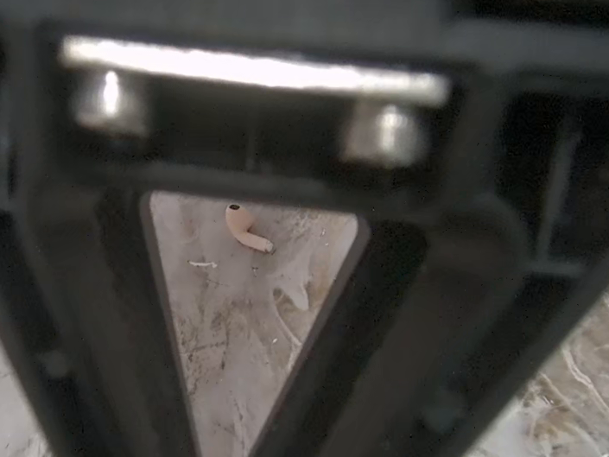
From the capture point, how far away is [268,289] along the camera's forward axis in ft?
0.958

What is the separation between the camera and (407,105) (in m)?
0.047

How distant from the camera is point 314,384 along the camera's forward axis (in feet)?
0.296

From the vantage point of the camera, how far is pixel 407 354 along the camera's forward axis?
5.8 centimetres

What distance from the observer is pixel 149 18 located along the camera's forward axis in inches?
1.60

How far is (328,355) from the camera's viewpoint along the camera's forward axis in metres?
0.090

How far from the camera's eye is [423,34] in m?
0.043

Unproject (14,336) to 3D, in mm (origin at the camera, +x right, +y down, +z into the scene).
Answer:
(-27, 9, 49)

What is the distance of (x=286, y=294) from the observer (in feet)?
0.942

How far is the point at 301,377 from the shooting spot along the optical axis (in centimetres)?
9.1
